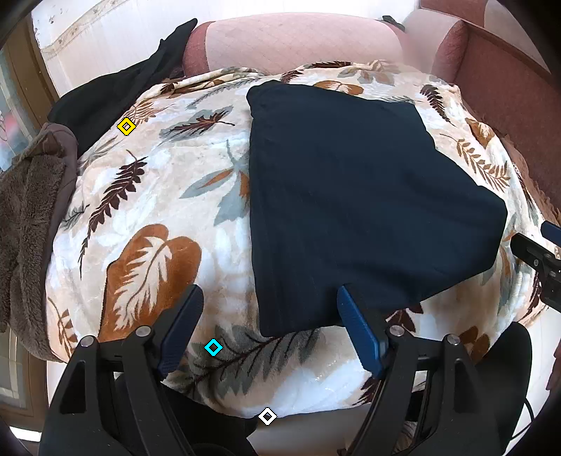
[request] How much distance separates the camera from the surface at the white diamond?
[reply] 12.8 cm
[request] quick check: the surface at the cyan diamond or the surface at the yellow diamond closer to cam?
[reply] the surface at the cyan diamond
